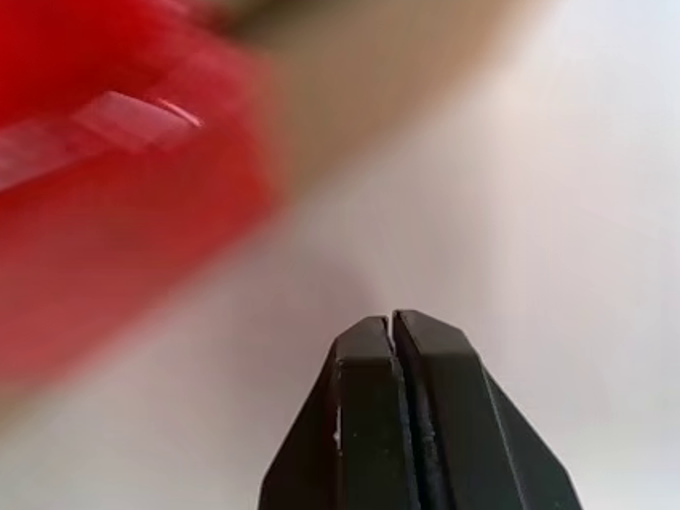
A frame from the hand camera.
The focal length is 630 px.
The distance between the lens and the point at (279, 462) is 7 cm.
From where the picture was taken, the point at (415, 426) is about 7 cm away.
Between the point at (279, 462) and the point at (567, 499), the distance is 3 cm.
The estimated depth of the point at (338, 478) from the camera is 6 cm.
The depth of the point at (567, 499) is 6 cm.
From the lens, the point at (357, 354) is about 8 cm away.
